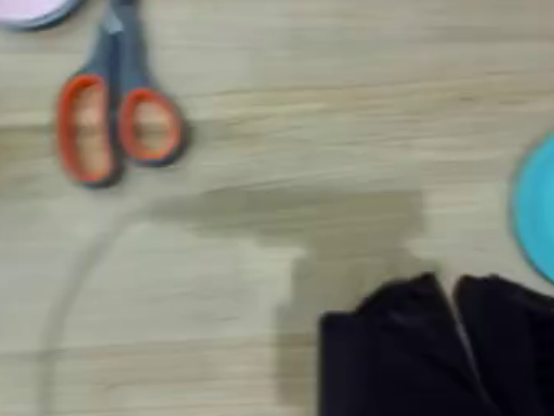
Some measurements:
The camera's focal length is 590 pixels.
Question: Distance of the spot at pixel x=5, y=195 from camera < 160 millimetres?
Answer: No.

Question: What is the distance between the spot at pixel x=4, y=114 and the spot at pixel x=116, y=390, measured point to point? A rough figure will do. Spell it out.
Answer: One hundred eighty-six millimetres.

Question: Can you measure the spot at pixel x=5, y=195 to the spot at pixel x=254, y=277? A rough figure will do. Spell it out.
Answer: One hundred sixty-two millimetres.

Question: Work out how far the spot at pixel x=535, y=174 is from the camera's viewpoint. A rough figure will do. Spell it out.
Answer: Three hundred seventy-five millimetres.

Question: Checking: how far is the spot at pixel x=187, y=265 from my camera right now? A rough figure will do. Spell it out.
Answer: Three hundred seventy-six millimetres.

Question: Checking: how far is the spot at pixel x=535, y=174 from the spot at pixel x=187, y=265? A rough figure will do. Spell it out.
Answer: Two hundred thirty millimetres.

